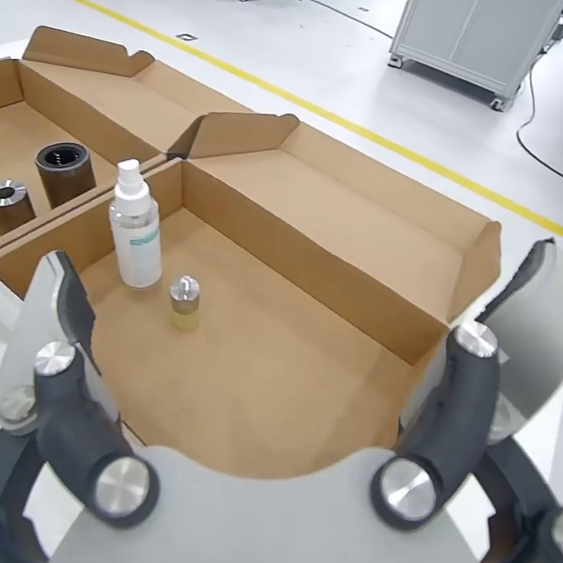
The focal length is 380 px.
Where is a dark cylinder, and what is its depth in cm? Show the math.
Position in the image: (64, 172)
Edge pixels: (42, 180), (91, 161)
Size in the image = sqrt((91 - 42)^2 + (180 - 161)^2) = 53 px
Real size: about 5.0 cm
Distance from the camera = focal length * real size / size in the image = 380 * 5.0 / 53 = 35.8 cm
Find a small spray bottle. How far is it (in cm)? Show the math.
Position in the image: (136, 236)
Edge pixels: (111, 227), (159, 222)
Size in the image = sqrt((159 - 111)^2 + (227 - 222)^2) = 48 px
Real size: about 3.9 cm
Distance from the camera = focal length * real size / size in the image = 380 * 3.9 / 48 = 30.9 cm
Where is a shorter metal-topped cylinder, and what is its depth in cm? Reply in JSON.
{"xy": [6, 206], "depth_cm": 35.8}
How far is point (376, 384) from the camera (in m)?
0.342
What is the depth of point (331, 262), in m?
0.364
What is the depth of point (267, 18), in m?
2.824
